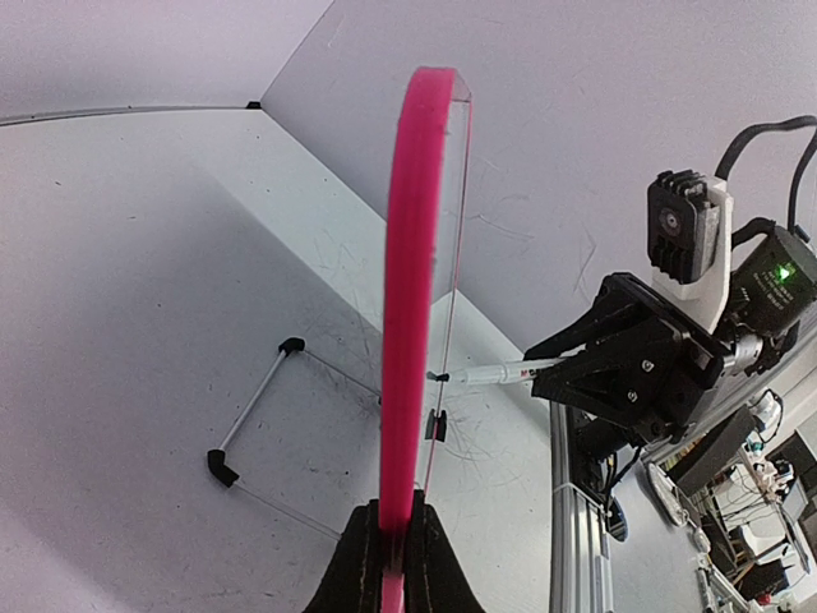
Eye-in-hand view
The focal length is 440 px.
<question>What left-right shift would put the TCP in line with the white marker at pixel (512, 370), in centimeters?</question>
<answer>Approximately 5.5 cm right.</answer>
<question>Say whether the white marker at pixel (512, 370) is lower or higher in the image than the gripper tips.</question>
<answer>In the image, the white marker at pixel (512, 370) appears higher than the gripper tips.</answer>
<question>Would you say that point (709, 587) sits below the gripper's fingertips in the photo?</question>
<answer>Yes.</answer>
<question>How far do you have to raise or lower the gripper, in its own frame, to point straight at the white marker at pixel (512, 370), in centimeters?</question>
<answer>Move the gripper 3.2 cm down.</answer>
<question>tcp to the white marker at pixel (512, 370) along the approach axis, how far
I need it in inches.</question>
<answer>4.2 in or so.</answer>
